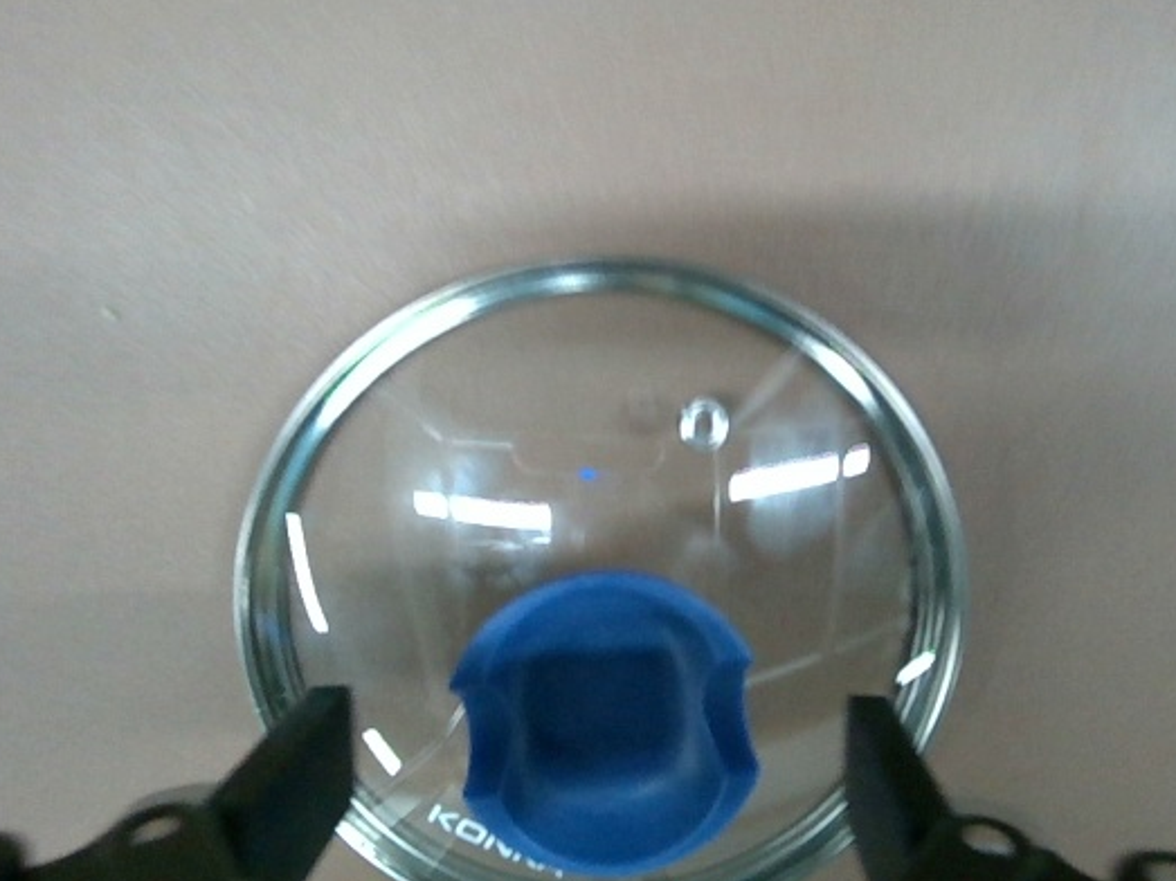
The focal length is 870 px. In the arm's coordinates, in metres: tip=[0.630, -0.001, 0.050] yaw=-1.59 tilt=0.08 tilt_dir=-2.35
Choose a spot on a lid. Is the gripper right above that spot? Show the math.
Lid: pixel (581, 488)
Going straight down, the gripper lands at: (599, 746)
Error right in the picture ≈ -0.004 m
Error up in the picture ≈ 0.039 m
Picture right, in the arm's axes = (cos(yaw), sin(yaw)) = (cos(-1.59), sin(-1.59)) = (-0.019, -1.000)
Picture up, in the arm's axes = (-sin(yaw), cos(yaw)) = (1.000, -0.019)
Move = error right · picture right + error up · picture up = -0.004 · (-0.019, -1.000) + 0.039 · (1.000, -0.019) = (0.039, 0.003) m
New position = tip + move = (0.630, -0.001) + (0.039, 0.003) = (0.669, 0.002) m
Length of the move = √(0.039² + 0.003²) = 0.039 m
Lined up (within 0.02 m)? 0.039 ≥ 0.02, so no
